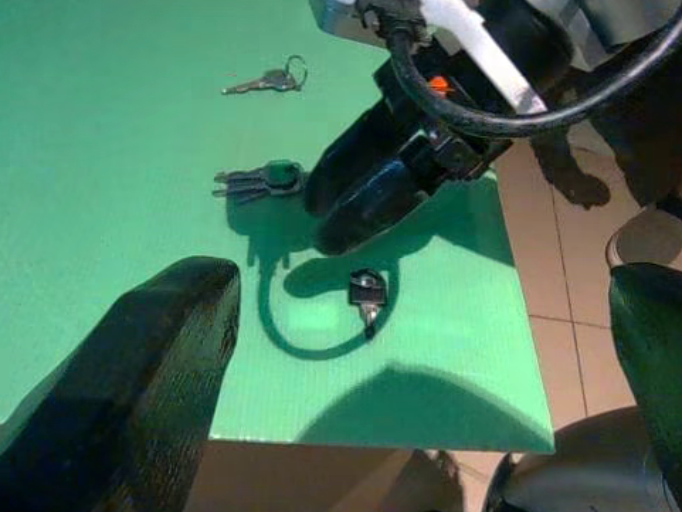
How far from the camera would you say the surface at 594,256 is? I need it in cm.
It's 104.2 cm away.
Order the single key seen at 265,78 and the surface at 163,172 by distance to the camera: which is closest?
The surface at 163,172 is the nearer one.
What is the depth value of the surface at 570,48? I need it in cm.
Approximately 22.3 cm.
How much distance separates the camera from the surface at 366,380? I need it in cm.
28.1 cm from the camera.
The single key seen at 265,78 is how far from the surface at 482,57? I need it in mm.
They're about 238 mm apart.
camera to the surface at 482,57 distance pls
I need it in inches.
Around 8.1 in.
